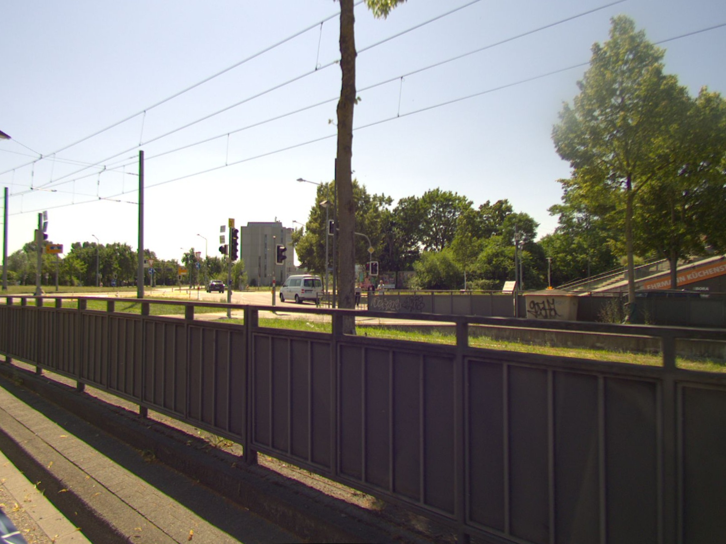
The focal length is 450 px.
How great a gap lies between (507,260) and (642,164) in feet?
178

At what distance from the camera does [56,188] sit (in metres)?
21.1

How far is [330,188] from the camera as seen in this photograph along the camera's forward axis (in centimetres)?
4308

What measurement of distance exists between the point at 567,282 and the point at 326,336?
59.6 meters

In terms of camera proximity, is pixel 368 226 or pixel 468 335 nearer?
pixel 468 335

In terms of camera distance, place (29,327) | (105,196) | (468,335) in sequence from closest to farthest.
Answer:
(29,327)
(468,335)
(105,196)

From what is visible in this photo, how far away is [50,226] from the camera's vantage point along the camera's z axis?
13656mm

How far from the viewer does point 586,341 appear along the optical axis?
33.7 feet

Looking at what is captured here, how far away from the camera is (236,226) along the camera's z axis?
18867mm

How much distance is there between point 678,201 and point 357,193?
86.3ft

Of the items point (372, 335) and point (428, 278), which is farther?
point (428, 278)

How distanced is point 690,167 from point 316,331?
34.4 feet

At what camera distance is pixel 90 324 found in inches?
568

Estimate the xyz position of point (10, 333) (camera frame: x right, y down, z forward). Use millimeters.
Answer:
(-5052, 863, 6159)

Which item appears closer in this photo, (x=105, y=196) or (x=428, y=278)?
(x=105, y=196)

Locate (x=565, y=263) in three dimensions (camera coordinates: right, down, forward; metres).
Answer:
(30.82, -1.32, 71.53)

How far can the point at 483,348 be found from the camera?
32.9ft

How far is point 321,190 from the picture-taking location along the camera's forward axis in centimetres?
4207

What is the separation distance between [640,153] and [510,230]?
5674 centimetres

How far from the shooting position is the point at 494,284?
63402 mm

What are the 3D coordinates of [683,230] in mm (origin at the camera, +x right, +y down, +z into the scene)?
(14493, -1811, 21604)

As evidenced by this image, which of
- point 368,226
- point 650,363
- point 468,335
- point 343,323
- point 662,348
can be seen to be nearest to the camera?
point 650,363

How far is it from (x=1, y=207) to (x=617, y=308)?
143 feet
